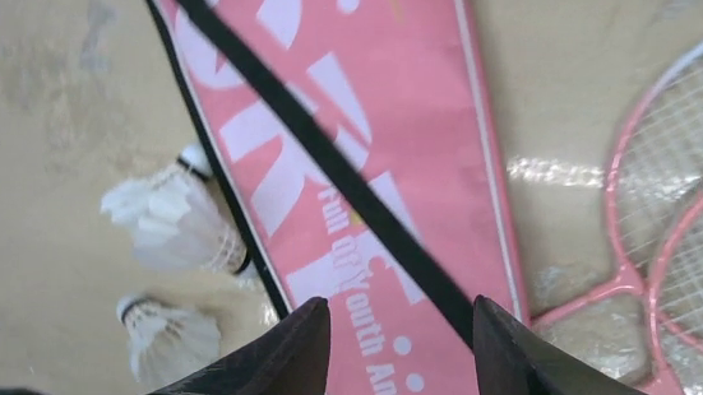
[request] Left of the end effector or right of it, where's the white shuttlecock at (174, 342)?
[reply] It's left for the white shuttlecock at (174, 342).
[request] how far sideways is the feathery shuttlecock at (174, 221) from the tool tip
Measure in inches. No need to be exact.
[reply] It comes to 6 in left.
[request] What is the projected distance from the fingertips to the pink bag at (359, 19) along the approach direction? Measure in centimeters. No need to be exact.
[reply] It's 23 cm.
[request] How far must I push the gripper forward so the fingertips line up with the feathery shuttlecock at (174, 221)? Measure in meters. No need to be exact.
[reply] The feathery shuttlecock at (174, 221): 0.15 m.
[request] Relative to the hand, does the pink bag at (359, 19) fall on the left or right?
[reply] Left, as far as I can tell.
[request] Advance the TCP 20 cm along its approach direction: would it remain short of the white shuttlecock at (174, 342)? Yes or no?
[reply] no
